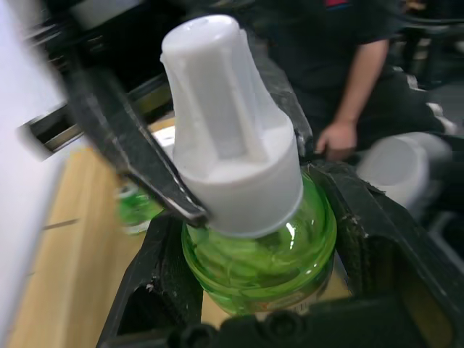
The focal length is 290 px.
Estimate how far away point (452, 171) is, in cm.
29.6
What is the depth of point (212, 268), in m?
0.069
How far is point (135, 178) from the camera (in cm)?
7.1
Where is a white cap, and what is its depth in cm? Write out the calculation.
Position in the image: (235, 154)
Edge pixels: (174, 29), (276, 228)
Size in the image = √((276 − 174)² + (228 − 29)²) = 224 px
Real size ≈ 4.9 cm
Depth = focal length × real size ÷ size in the image = 290 × 4.9 ÷ 224 = 6.3 cm
